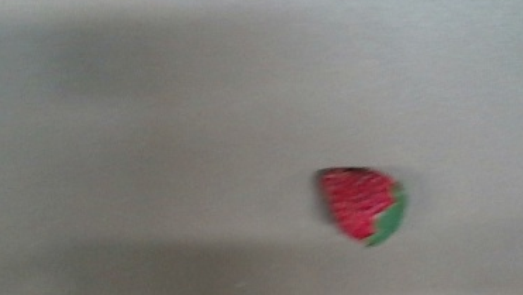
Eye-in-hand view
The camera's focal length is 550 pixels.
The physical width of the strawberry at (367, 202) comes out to 3 cm.
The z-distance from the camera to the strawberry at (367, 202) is 23 cm.
